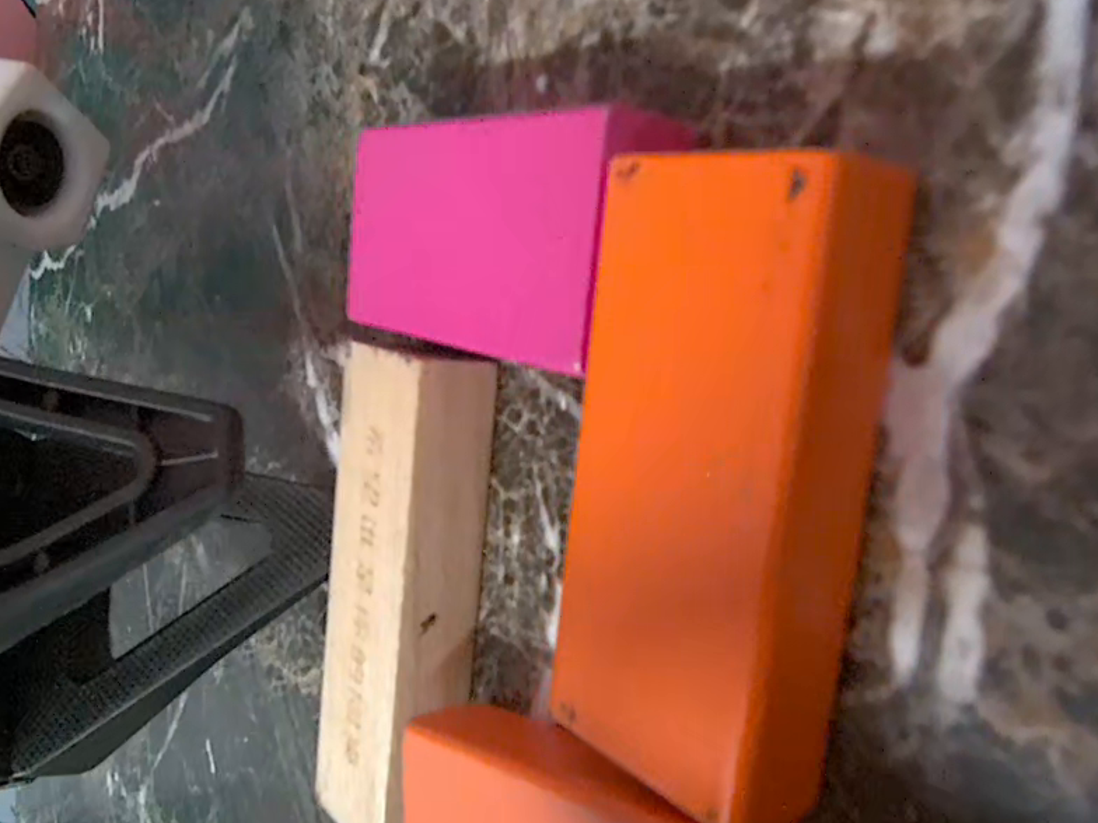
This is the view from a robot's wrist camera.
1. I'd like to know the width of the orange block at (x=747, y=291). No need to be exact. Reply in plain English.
The orange block at (x=747, y=291) is approximately 3 cm in width.
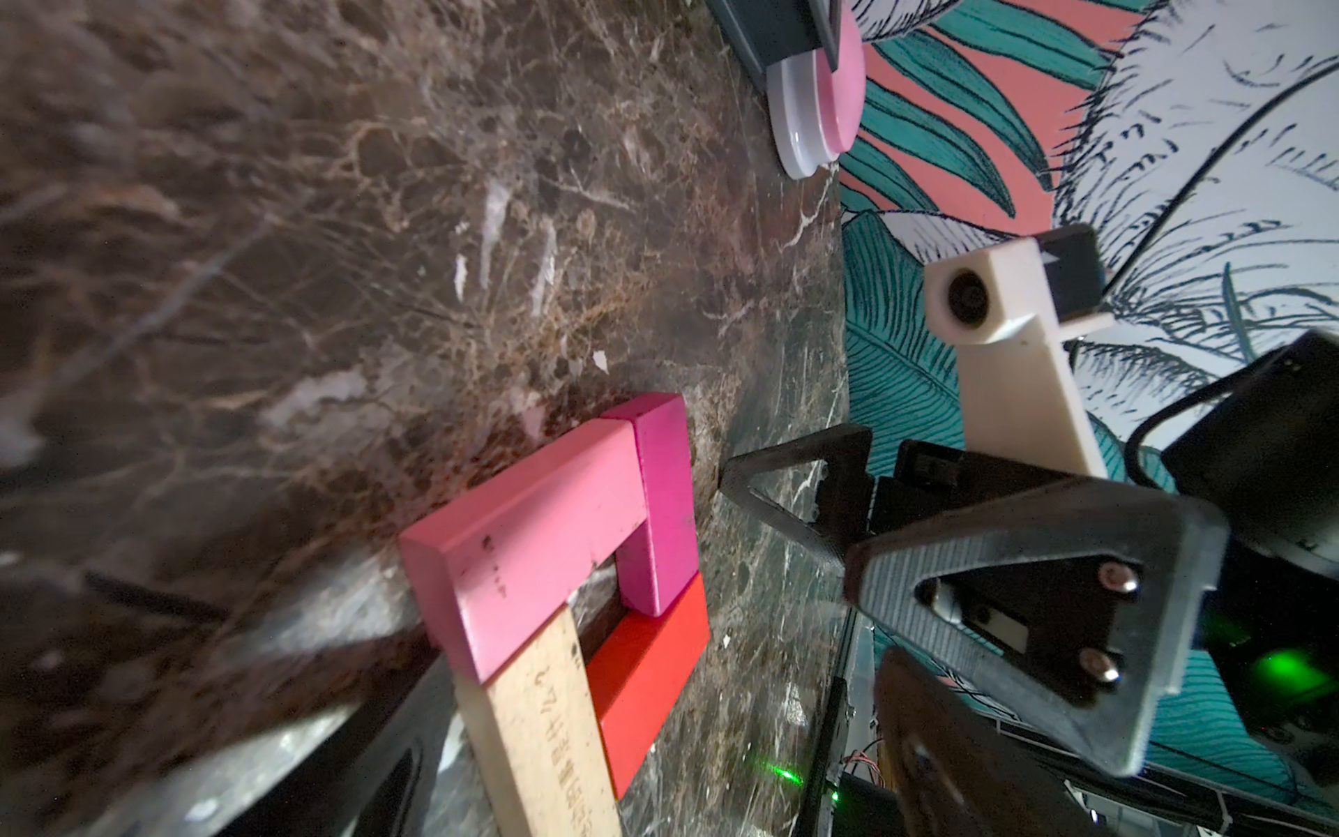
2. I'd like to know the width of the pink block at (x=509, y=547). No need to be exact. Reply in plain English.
The pink block at (x=509, y=547) is approximately 3 cm in width.
